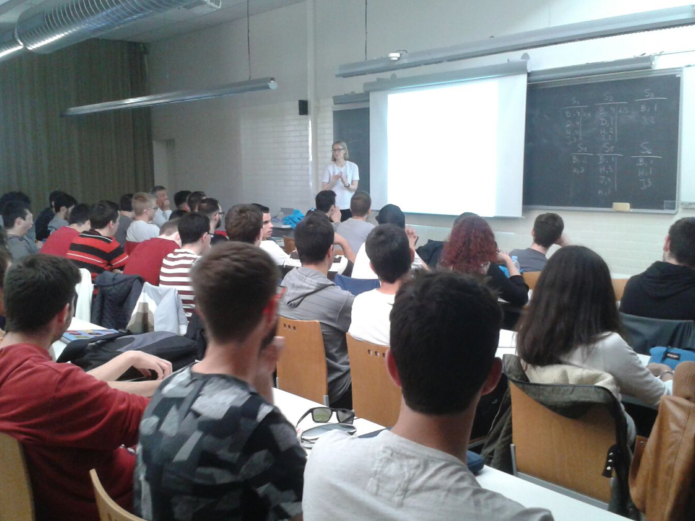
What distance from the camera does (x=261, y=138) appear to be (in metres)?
9.38

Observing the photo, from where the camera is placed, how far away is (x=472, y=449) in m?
2.81

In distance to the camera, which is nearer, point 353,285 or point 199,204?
point 353,285

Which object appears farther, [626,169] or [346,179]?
[346,179]

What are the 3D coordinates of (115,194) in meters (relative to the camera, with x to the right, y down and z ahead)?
(-3.98, -1.14, 11.19)

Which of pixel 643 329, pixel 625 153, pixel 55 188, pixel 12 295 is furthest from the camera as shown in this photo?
pixel 55 188

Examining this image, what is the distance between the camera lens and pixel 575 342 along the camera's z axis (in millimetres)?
2086

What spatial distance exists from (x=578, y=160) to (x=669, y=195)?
2.77 feet

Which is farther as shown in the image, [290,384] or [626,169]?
[626,169]

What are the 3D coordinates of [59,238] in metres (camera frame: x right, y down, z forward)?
(-2.22, -0.17, 5.02)

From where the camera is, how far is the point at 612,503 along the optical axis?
1.92m

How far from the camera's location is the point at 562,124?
5.88m

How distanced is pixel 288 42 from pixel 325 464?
8.38m

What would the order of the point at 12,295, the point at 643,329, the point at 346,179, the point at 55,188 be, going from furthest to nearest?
the point at 55,188 > the point at 346,179 > the point at 643,329 > the point at 12,295

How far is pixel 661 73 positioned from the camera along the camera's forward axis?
5.20m

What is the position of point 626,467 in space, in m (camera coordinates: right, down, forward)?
(0.82, 0.61, 1.90)

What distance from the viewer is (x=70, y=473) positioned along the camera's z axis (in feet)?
5.65

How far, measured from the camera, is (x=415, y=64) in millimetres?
5713

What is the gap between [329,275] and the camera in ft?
16.3

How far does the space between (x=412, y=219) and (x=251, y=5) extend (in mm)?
3693

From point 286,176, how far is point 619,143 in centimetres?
477

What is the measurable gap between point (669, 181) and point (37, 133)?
363 inches

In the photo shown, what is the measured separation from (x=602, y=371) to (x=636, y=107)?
3.98 m
